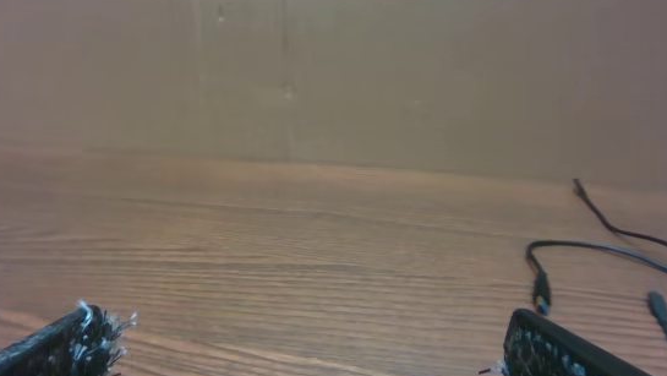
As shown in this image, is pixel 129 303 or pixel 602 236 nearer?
pixel 129 303

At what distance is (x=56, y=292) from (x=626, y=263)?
0.565 m

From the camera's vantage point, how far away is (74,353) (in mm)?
75

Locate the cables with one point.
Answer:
[599, 245]

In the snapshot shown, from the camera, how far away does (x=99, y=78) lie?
639 millimetres

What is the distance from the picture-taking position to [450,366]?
30.3 centimetres

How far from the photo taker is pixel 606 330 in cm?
34.1

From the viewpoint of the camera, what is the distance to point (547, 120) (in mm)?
567

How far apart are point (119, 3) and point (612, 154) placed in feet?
2.483

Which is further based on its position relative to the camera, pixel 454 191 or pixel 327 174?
pixel 327 174

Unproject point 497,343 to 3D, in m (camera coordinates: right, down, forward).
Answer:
(0.131, 0.124, 0.325)

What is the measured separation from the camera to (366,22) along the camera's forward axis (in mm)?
546

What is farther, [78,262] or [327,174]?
[327,174]

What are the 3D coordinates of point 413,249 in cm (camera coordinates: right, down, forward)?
(8.6, 6.6, 43.8)

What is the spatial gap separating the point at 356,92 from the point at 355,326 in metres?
0.360

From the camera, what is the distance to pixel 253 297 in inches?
14.31

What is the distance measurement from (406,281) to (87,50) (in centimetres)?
61.3

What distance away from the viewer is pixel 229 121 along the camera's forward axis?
2.094 feet
